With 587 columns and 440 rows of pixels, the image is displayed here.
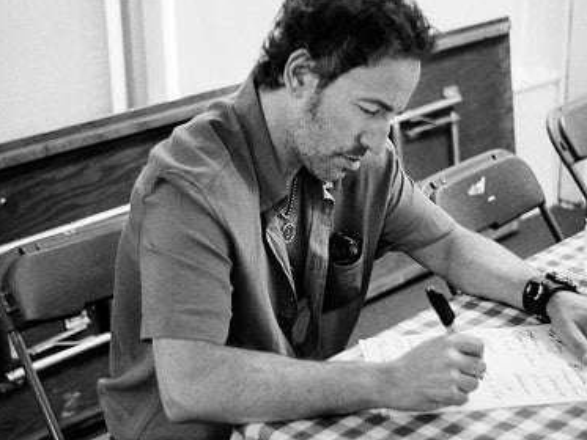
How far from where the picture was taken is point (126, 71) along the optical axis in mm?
3187

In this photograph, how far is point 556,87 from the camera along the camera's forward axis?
15.8ft

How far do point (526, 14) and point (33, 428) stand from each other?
3234mm

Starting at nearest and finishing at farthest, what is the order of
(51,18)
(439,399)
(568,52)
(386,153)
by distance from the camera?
(439,399) → (386,153) → (51,18) → (568,52)

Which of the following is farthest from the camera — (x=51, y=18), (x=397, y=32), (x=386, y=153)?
(x=51, y=18)

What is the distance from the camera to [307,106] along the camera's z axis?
1.73 m

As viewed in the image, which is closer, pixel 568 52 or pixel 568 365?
pixel 568 365

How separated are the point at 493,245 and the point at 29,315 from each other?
1.02m

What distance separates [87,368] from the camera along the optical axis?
2999 millimetres

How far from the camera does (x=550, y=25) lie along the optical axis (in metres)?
4.77

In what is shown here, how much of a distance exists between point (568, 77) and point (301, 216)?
332 centimetres

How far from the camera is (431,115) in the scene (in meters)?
4.03

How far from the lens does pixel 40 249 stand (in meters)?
2.10

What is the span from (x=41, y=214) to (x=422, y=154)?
5.97 feet

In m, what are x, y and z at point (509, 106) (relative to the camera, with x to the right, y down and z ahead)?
(0.99, -0.52, 4.32)

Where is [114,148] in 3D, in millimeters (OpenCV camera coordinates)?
(-561, -224, 2918)

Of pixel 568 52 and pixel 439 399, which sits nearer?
pixel 439 399

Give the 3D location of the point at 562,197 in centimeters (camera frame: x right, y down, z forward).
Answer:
(142, -12, 497)

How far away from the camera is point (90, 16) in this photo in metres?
3.03

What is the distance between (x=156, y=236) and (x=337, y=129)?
396mm

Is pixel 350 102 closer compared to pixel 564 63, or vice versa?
pixel 350 102

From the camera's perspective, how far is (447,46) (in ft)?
13.0

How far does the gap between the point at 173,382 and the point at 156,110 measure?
160 cm
